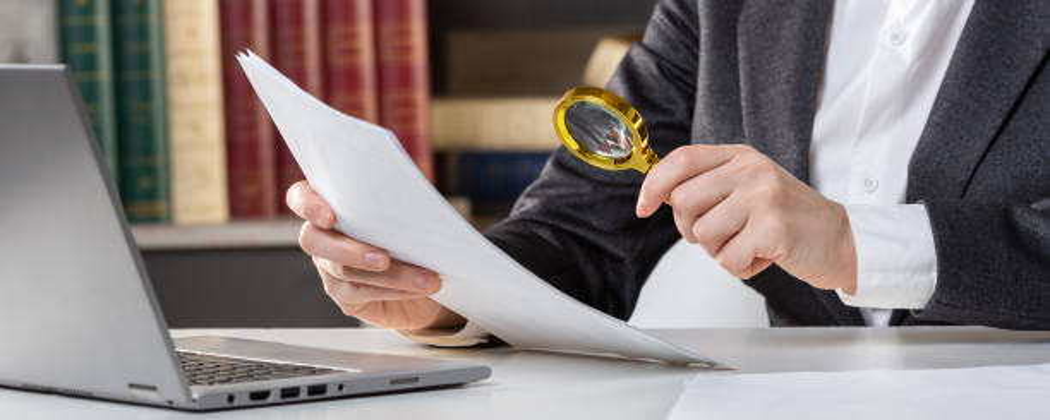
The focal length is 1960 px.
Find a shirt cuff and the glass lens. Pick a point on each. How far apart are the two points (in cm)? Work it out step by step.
Shirt cuff: pixel (893, 256), depth: about 133.4 cm
Glass lens: pixel (597, 131), depth: about 128.1 cm
Offset across the image: about 21.9 cm
Depth offset = 133.4 - 128.1 = 5.3 cm
Distance = sqrt(offset across the image^2 + depth offset^2) = sqrt(21.9^2 + 5.3^2) = 22.5 cm
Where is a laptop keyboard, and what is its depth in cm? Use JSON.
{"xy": [239, 369], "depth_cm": 120.8}
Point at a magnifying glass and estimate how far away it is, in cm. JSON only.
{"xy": [603, 131], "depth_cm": 128.0}
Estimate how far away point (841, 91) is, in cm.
164.6
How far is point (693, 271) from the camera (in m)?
1.74
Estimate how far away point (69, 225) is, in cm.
106.4
